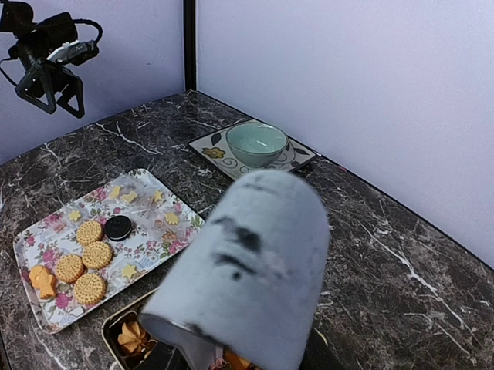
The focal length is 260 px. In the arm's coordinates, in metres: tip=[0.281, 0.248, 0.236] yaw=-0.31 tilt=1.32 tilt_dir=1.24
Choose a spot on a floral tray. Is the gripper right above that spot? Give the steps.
Floral tray: at (47, 240)
Going straight down, the gripper lands: below the image
Error right in the image ≈ -0.310 m
Error up in the image ≈ 0.175 m
Image right, in the arm's axes = (cos(yaw), sin(yaw)) = (cos(-0.31), sin(-0.31)) = (0.952, -0.305)
Image up, in the arm's axes = (-sin(yaw), cos(yaw)) = (0.305, 0.952)
Move = error right × image right + error up × image up = -0.310 × (0.952, -0.305) + 0.175 × (0.305, 0.952) = (-0.242, 0.261) m
Target = tip + move = (0.281, 0.248) + (-0.242, 0.261) = (0.039, 0.509) m
Length of the move = √((-0.242)² + 0.261²) = 0.356 m
Lined up (within 0.02 m)? 0.356 ≥ 0.02, so no
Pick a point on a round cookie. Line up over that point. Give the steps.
Round cookie: at (98, 254)
Going straight down, the gripper lands: below the image
Error right in the image ≈ -0.193 m
Error up in the image ≈ 0.157 m
Image right, in the arm's axes = (cos(yaw), sin(yaw)) = (cos(-0.31), sin(-0.31)) = (0.952, -0.305)
Image up, in the arm's axes = (-sin(yaw), cos(yaw)) = (0.305, 0.952)
Move = error right × image right + error up × image up = -0.193 × (0.952, -0.305) + 0.157 × (0.305, 0.952) = (-0.136, 0.208) m
Target = tip + move = (0.281, 0.248) + (-0.136, 0.208) = (0.145, 0.456) m
Length of the move = √((-0.136)² + 0.208²) = 0.249 m
Lined up before moving (within 0.02 m)? 0.249 ≥ 0.02, so no
